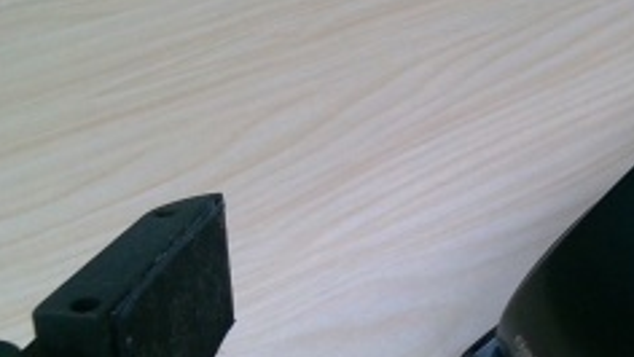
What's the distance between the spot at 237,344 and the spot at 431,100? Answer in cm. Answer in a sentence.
Going straight from the spot at 237,344 to the spot at 431,100 covers 15.2 cm.

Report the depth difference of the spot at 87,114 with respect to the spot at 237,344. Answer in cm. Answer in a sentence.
Subtracting the depth of the spot at 237,344 from that of the spot at 87,114 gives 8.4 cm.

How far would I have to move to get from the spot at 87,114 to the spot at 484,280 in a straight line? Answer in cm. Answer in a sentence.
The vector from the spot at 87,114 to the spot at 484,280 has a length of 20.5 cm.

